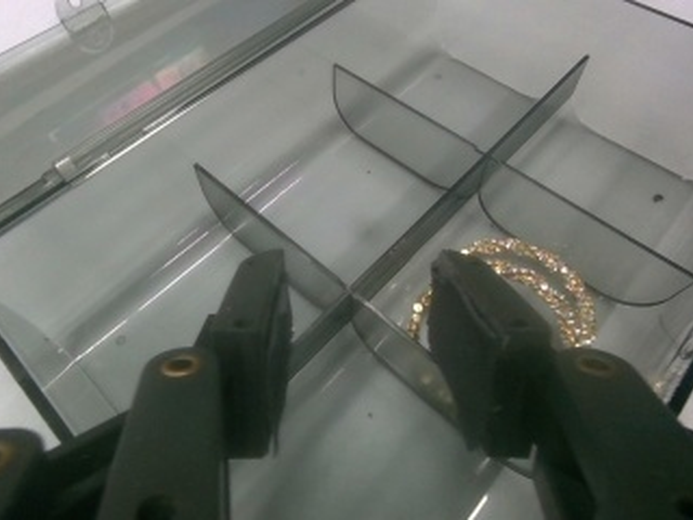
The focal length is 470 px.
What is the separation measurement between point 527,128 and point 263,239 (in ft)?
0.299

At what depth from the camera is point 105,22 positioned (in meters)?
0.204

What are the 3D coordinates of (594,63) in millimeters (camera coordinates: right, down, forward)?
(82, -65, 161)

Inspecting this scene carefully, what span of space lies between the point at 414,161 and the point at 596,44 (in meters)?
0.068

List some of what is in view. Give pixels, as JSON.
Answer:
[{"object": "gold sparkly bracelet", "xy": [546, 284]}]

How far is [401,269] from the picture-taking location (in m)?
0.142

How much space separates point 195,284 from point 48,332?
4.4 cm

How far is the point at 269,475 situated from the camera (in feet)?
0.374

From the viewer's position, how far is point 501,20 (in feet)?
0.685

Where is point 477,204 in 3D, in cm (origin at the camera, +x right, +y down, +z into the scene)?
(4.2, -1.8, 15.6)

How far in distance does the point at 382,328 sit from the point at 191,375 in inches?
2.57

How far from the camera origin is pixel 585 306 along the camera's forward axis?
14.1 cm

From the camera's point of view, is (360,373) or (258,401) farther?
(360,373)

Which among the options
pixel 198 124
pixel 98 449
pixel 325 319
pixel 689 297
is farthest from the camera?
pixel 198 124

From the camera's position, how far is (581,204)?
16.1 centimetres

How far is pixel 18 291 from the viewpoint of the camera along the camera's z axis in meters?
0.136

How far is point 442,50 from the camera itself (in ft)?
0.650

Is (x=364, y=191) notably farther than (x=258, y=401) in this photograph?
Yes
